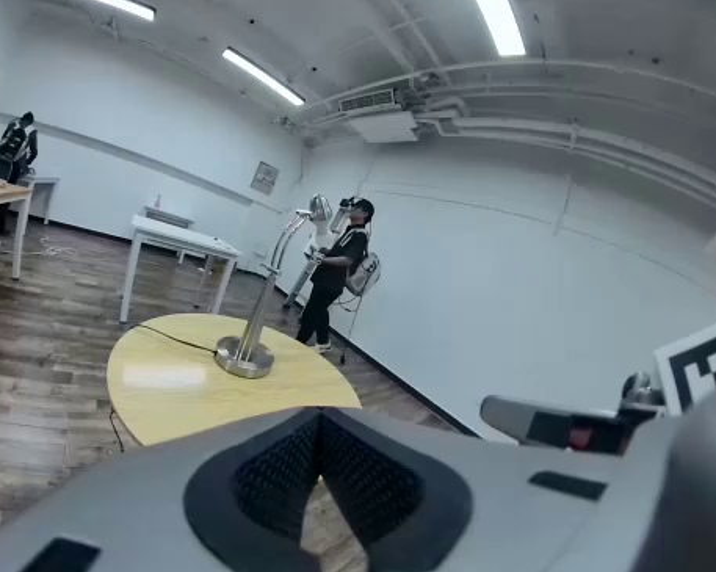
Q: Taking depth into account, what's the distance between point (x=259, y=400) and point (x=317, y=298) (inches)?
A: 72.2
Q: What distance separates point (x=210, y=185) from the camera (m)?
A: 3.404
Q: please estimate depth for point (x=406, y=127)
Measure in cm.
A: 261.2
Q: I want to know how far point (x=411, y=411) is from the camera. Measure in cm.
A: 212.1
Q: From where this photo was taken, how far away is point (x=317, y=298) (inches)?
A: 88.8
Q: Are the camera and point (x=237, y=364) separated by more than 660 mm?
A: No.
